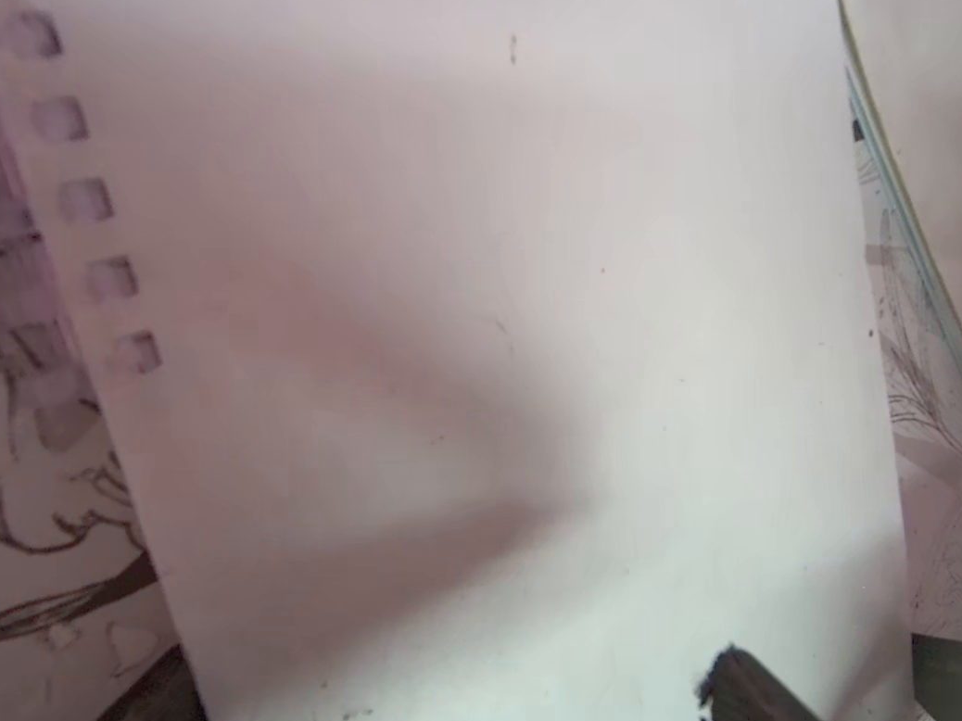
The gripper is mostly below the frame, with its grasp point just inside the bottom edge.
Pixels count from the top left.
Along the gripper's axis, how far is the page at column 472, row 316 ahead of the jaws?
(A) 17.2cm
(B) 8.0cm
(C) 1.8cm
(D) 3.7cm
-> D
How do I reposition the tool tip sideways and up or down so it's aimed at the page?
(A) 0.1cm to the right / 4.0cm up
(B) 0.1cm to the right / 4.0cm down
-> A
